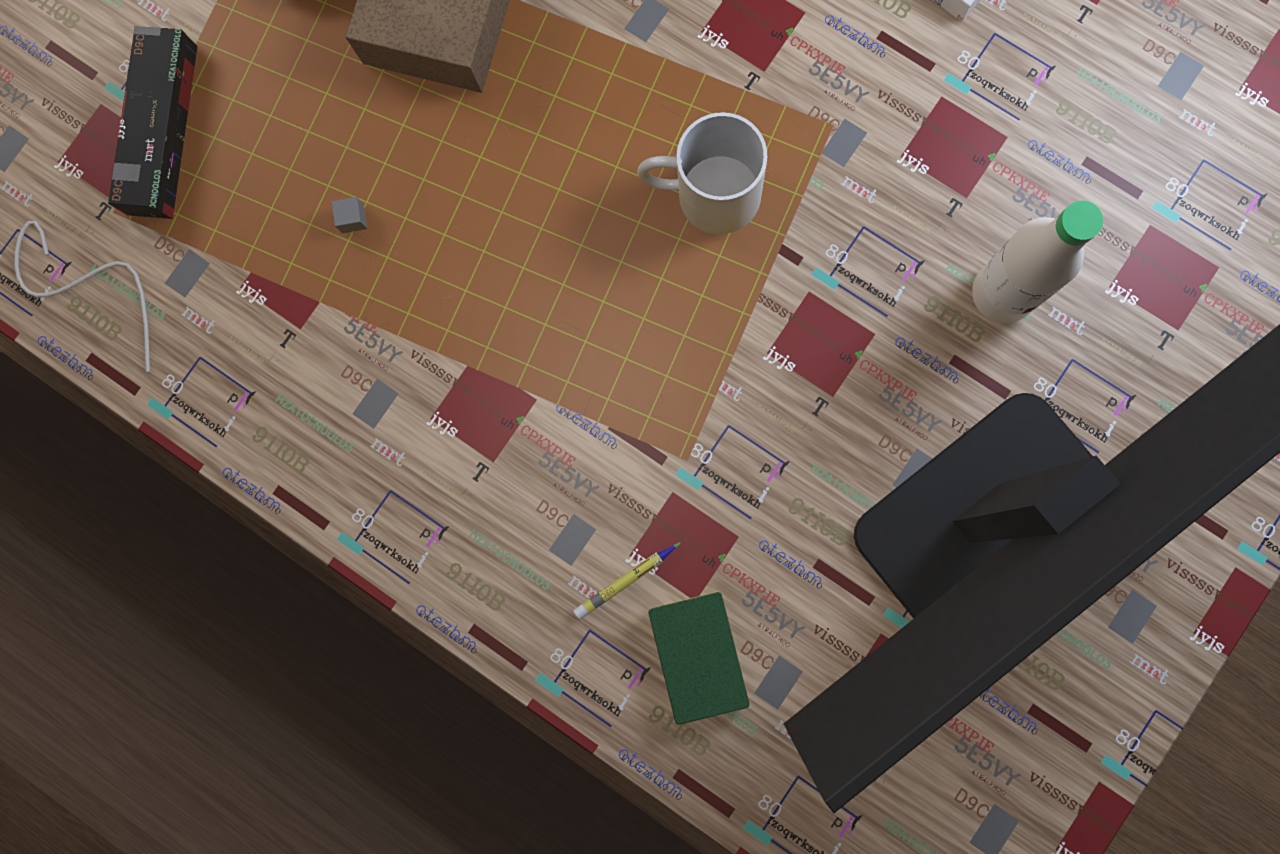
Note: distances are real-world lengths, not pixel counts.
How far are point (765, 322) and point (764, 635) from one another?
0.291 m

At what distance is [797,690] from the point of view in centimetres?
108.2

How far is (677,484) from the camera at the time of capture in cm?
111.0

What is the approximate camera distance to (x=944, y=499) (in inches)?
42.75

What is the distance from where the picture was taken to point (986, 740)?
106.8 cm

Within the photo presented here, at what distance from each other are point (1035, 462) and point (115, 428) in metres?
1.568

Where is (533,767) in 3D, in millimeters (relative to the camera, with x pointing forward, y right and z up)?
(1718, -153, -490)

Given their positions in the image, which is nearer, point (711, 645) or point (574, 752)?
point (711, 645)

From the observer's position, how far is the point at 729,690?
1058 millimetres

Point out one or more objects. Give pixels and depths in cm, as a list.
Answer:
- mug (715, 170): 113.9 cm
- cube (349, 215): 113.1 cm

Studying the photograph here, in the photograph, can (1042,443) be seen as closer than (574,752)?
Yes

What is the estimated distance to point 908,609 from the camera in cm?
107.7

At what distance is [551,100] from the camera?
1.161 metres

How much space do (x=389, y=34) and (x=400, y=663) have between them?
0.998 metres

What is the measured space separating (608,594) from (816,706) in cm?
25.9

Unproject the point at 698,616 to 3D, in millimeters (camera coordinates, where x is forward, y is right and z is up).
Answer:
(1067, 52, -169)

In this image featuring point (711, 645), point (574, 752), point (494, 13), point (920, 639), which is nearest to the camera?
point (920, 639)

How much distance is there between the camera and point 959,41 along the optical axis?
114.7cm
